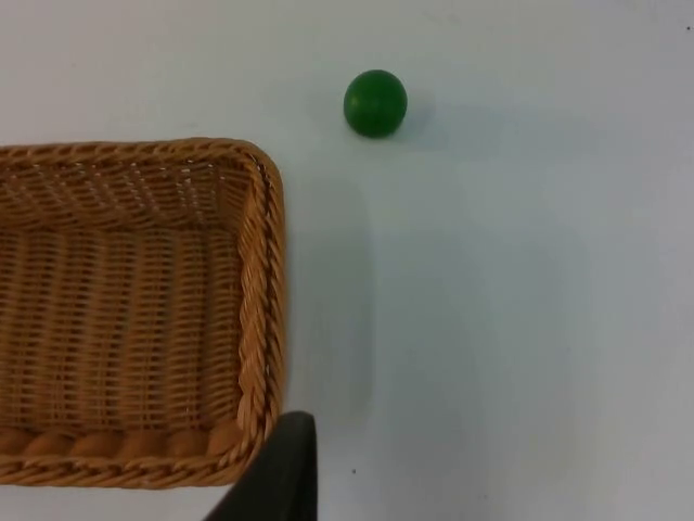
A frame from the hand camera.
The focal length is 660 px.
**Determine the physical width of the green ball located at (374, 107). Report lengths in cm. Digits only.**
4.2

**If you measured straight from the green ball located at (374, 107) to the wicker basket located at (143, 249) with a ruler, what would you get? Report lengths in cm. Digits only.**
17.4

